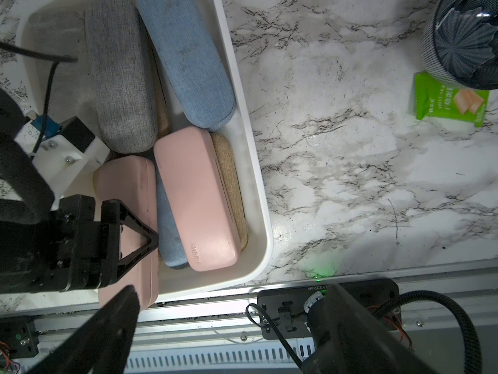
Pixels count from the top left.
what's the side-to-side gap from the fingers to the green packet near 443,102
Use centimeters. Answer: 25.9 centimeters right
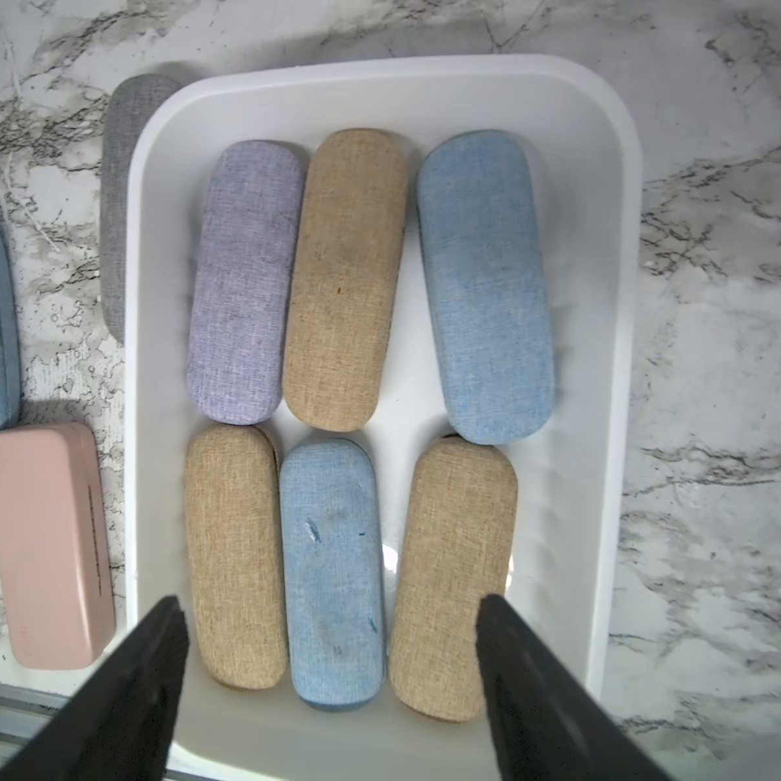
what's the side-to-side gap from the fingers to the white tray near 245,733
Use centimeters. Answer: 5.5 centimeters left
